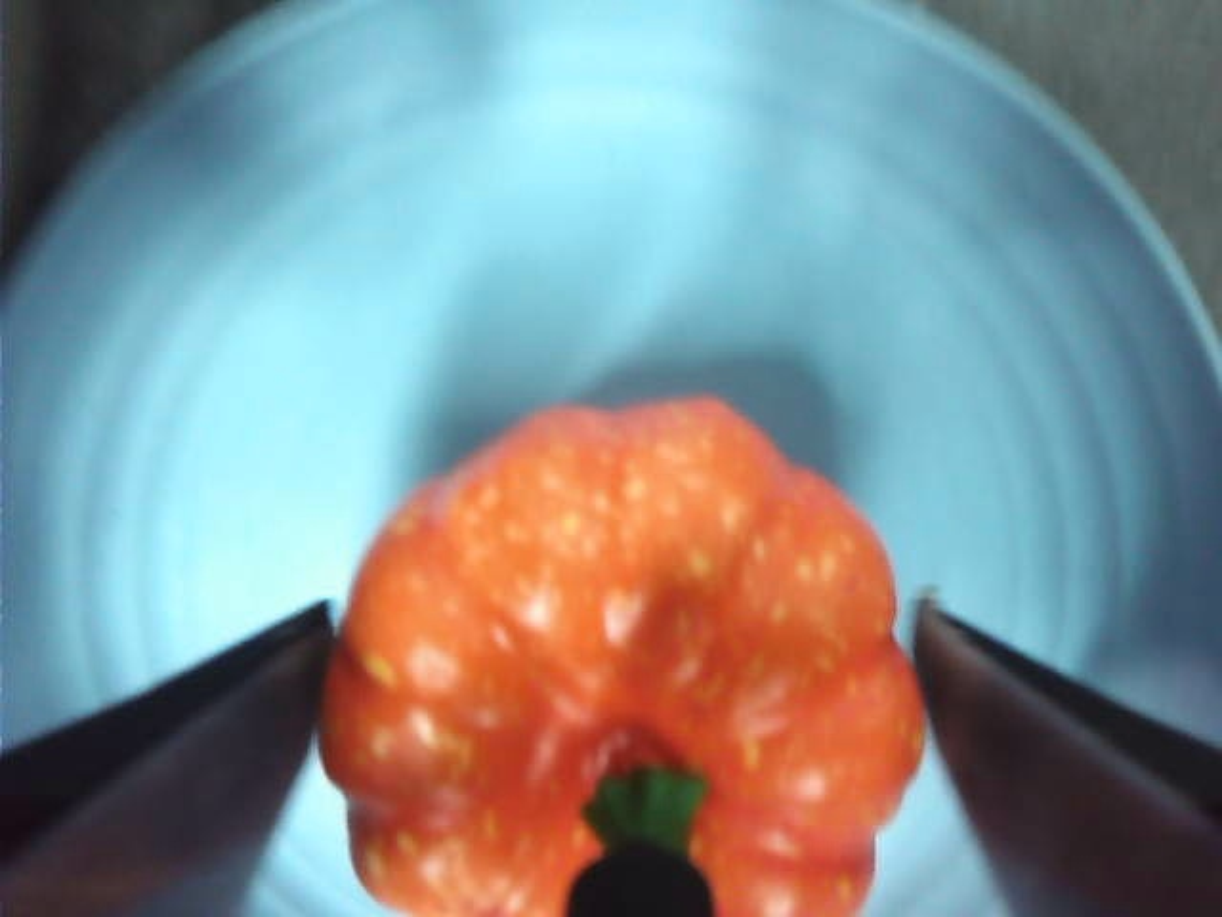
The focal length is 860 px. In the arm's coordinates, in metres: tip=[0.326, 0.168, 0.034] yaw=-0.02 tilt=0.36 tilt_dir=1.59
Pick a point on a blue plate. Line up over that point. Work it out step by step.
Blue plate: at (392, 228)
Spot straight below the gripper: (625, 622)
Error right in the picture ≈ -0.041 m
Error up in the picture ≈ 0.065 m
Picture right, in the arm's axes = (cos(yaw), sin(yaw)) = (cos(-0.02), sin(-0.02)) = (1.000, -0.020)
Picture up, in the arm's axes = (-sin(yaw), cos(yaw)) = (0.020, 1.000)
Move = error right * picture right + error up * picture up = -0.041 * (1.000, -0.020) + 0.065 * (0.020, 1.000) = (-0.040, 0.066) m
Goal = tip + move = (0.326, 0.168) + (-0.040, 0.066) = (0.286, 0.234) m
Length of the move = sqrt((-0.040)^2 + 0.066^2) = 0.077 m
Lined up before the move (within 0.02 m)? 0.077 >= 0.02, so no
